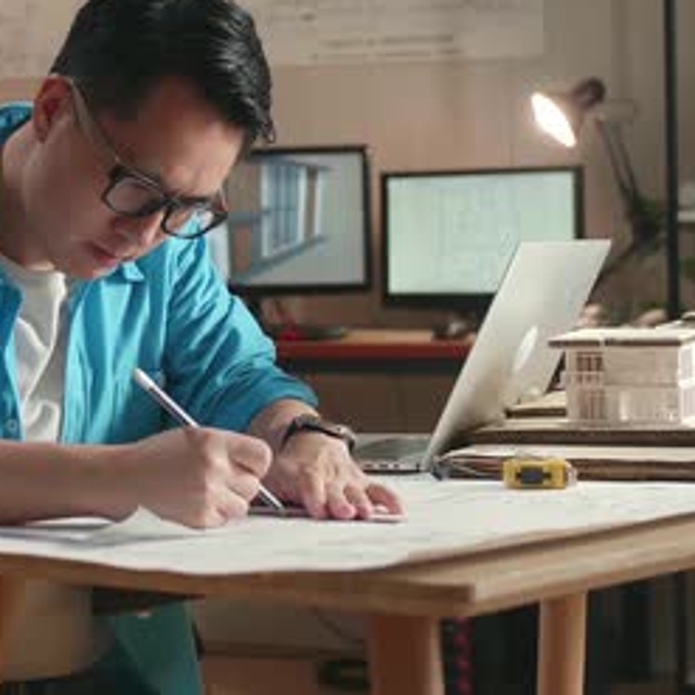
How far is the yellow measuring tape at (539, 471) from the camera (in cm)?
146.7
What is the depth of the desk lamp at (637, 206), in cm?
417.2
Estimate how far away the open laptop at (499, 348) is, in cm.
173.7
